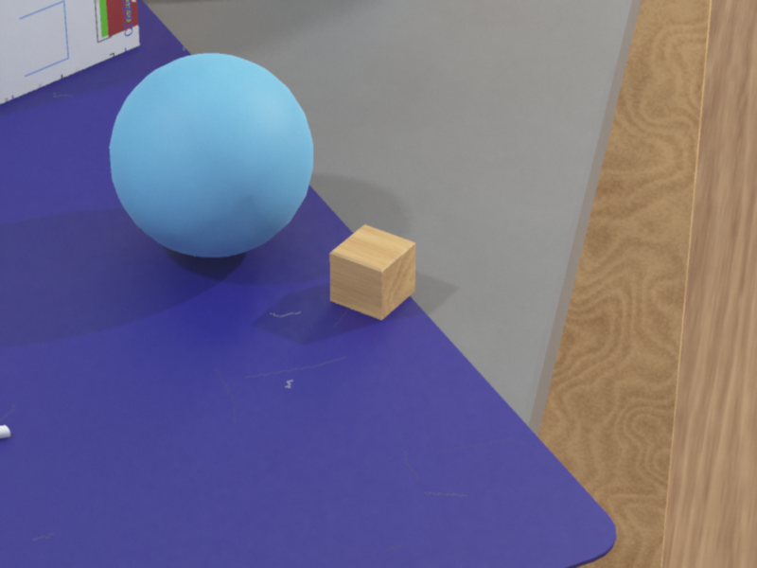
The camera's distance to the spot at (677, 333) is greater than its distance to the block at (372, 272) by 82.4cm.
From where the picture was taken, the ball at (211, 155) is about 78.4cm away.
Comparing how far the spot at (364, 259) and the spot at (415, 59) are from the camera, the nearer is the spot at (364, 259).
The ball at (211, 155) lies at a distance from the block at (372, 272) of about 6.3cm.
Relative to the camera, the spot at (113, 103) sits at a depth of 91.2cm.
